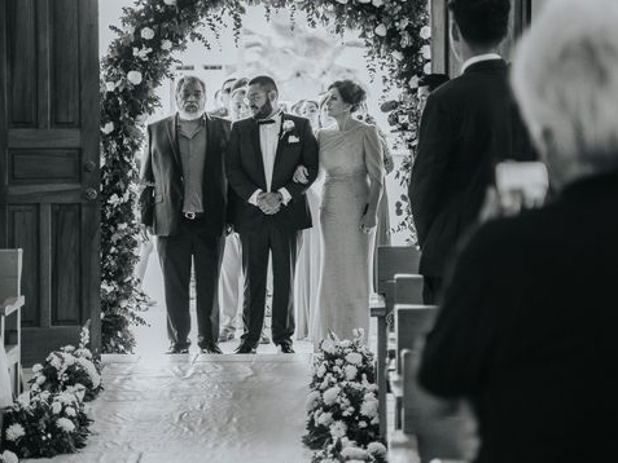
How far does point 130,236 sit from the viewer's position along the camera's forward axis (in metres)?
9.38

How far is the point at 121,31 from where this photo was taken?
967 cm

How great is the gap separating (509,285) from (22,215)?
710 cm

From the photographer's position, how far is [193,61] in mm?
14525

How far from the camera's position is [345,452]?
473 centimetres

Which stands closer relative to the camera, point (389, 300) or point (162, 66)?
point (389, 300)

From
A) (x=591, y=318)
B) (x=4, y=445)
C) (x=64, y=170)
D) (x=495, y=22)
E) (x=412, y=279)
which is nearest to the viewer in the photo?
(x=591, y=318)

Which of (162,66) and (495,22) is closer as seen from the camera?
(495,22)

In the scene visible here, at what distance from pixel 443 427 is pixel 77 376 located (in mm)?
4332

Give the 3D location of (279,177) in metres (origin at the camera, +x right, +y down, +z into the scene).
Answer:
(-0.20, -0.37, 9.19)

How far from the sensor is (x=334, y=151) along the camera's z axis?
905 centimetres

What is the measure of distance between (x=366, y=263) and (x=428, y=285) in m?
4.27

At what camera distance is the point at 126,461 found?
21.0ft

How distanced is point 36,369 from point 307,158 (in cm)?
276

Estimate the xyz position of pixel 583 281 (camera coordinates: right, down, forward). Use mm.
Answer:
(344, 62, 1693)

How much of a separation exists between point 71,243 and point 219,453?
249cm

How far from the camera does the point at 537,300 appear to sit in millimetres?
1702

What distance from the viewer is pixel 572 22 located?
1767 mm

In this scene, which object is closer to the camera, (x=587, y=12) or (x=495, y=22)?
(x=587, y=12)

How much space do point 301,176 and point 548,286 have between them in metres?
7.53

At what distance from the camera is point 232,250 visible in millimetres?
10876

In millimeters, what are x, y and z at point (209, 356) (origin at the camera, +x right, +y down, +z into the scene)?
(-667, 836, 9062)

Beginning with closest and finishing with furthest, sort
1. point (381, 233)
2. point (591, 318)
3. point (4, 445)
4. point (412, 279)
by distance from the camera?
point (591, 318) → point (412, 279) → point (4, 445) → point (381, 233)
